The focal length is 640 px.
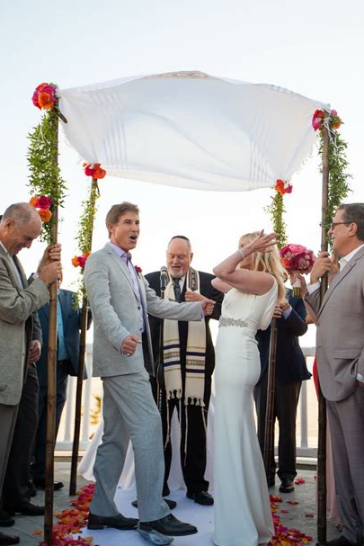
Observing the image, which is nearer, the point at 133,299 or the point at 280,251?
the point at 133,299

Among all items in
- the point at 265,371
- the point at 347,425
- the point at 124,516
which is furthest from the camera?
the point at 265,371

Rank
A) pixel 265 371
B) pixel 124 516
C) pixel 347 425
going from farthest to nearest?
pixel 265 371 → pixel 124 516 → pixel 347 425

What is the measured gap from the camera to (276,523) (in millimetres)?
4852

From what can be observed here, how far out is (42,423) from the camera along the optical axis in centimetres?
620

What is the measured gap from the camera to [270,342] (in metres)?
6.18

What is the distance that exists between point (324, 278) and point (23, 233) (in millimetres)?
2145

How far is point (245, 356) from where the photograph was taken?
4.47m

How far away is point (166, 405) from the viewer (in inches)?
222

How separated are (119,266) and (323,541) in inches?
92.6

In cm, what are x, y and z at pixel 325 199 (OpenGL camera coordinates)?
(107, 55, -476)

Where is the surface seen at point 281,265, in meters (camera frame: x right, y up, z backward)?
(0.74, 0.05, -4.74)

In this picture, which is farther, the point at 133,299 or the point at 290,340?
the point at 290,340

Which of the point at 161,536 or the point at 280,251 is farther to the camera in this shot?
the point at 280,251

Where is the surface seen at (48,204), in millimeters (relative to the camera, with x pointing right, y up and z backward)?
(-940, 479, -4467)

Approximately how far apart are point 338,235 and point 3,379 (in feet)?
7.86

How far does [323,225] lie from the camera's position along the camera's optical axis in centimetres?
473

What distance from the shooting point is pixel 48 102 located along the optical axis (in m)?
4.74

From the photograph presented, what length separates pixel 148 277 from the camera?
5.97m

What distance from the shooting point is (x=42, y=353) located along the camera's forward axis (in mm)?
6169

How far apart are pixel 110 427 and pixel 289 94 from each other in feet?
9.63

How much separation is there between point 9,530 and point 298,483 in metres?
2.95

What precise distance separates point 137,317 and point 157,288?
123 centimetres
